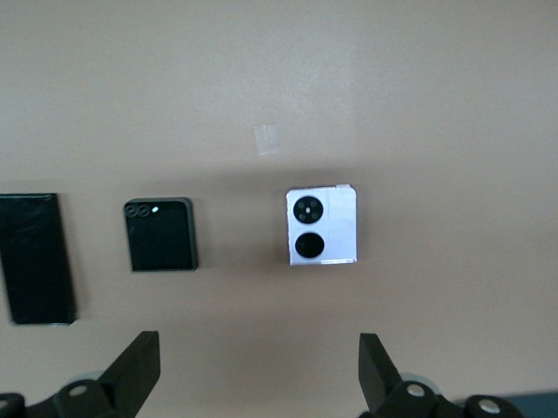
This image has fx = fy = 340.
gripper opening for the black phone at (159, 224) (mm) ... 74
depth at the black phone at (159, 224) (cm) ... 37.5
